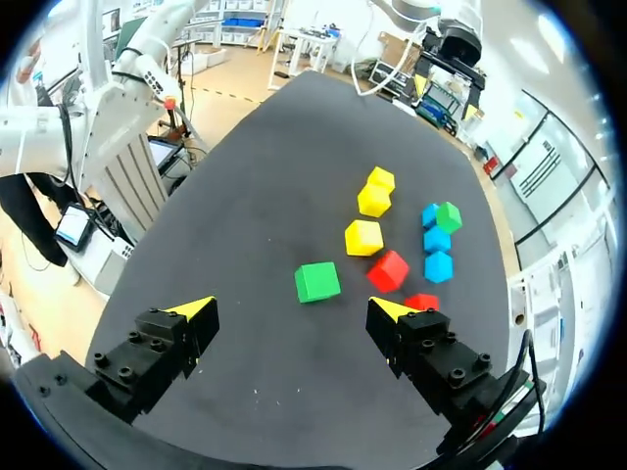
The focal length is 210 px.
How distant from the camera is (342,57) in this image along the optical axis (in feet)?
9.488

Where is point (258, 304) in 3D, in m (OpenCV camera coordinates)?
(-0.039, 0.069, 0.178)

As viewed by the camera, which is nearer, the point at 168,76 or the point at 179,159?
the point at 168,76

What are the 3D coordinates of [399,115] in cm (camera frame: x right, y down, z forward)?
(30.5, -35.1, 51.8)

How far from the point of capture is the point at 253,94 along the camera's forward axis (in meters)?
1.844

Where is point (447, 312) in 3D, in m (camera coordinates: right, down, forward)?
(0.205, 0.118, 0.218)

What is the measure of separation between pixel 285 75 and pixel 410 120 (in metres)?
2.466

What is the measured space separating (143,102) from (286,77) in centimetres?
260.1

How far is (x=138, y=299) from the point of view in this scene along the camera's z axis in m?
0.145

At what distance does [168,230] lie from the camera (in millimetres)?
188

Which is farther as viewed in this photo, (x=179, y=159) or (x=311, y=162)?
(x=179, y=159)

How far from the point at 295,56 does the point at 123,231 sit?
293.9 cm

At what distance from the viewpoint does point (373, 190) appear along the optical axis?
248 mm

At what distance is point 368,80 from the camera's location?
311.8cm

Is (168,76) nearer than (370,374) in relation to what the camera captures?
No

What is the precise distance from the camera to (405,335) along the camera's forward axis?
0.220 ft

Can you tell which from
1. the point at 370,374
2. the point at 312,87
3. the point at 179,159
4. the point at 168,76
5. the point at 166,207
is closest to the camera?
the point at 370,374

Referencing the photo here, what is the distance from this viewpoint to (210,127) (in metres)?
1.436

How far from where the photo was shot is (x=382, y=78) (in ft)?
9.058

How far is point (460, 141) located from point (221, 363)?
16.556 feet

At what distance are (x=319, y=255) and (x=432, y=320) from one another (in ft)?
0.513

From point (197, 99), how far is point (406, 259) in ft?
7.538

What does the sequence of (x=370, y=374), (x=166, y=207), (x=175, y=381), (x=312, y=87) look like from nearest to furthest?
(x=175, y=381) < (x=370, y=374) < (x=166, y=207) < (x=312, y=87)
